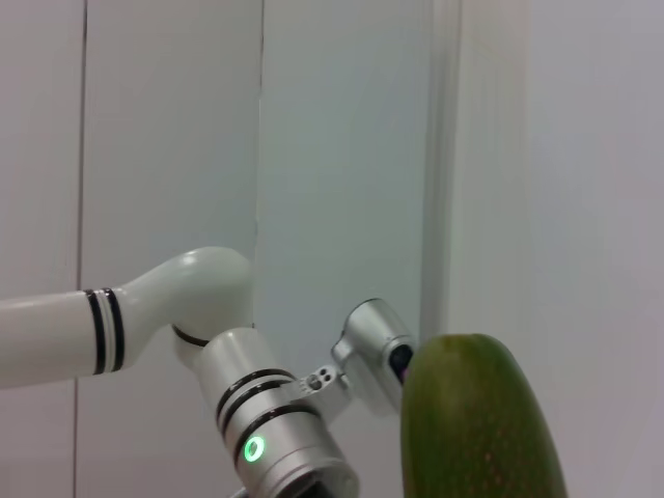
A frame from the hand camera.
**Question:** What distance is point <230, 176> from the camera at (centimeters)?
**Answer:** 133.8

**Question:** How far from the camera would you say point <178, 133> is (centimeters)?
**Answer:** 133.2

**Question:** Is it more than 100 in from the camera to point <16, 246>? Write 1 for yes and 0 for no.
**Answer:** 0

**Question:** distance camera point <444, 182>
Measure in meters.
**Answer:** 1.188

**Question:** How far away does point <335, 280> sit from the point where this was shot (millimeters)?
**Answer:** 1308

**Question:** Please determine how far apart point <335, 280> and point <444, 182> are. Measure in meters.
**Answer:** 0.307

